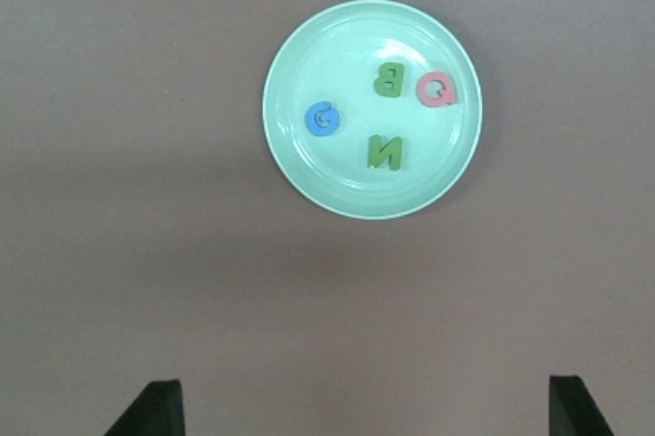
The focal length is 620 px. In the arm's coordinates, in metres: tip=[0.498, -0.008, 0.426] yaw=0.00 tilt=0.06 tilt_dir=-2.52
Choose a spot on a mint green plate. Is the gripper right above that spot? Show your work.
Mint green plate: at (373, 95)
Where the gripper would land: (413, 157)
Gap right in the picture: about -0.036 m
Gap up in the picture: about 0.059 m
Picture right, in the arm's axes = (cos(yaw), sin(yaw)) = (cos(0.00), sin(0.00)) = (1.000, 0.000)
Picture up, in the arm's axes = (-sin(yaw), cos(yaw)) = (0.000, 1.000)
Move = gap right * picture right + gap up * picture up = -0.036 * (1.000, 0.000) + 0.059 * (0.000, 1.000) = (-0.036, 0.059) m
Target = tip + move = (0.498, -0.008) + (-0.036, 0.059) = (0.462, 0.051) m
Length of the move = sqrt((-0.036)^2 + 0.059^2) = 0.069 m
Lined up (within 0.02 m)? 0.069 >= 0.02, so no
